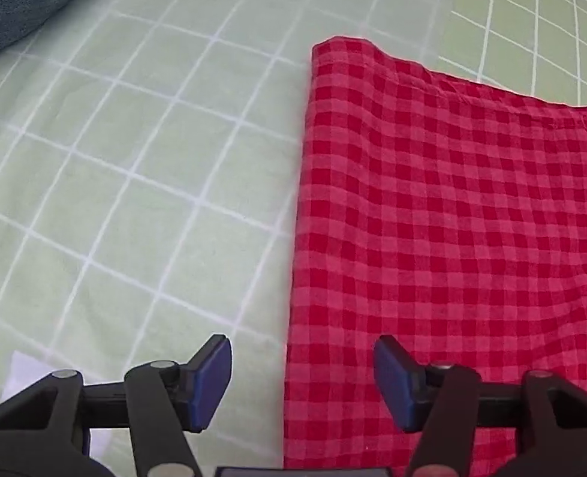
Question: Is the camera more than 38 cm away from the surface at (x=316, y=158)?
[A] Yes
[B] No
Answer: B

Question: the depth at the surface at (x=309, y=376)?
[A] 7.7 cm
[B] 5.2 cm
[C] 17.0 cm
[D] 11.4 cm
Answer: C

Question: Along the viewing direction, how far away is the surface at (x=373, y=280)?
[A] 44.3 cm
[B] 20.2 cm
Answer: B

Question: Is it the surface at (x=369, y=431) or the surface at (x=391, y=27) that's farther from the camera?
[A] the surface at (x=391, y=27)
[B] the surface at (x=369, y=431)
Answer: A

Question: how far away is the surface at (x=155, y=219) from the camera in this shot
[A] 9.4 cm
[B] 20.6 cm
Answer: B

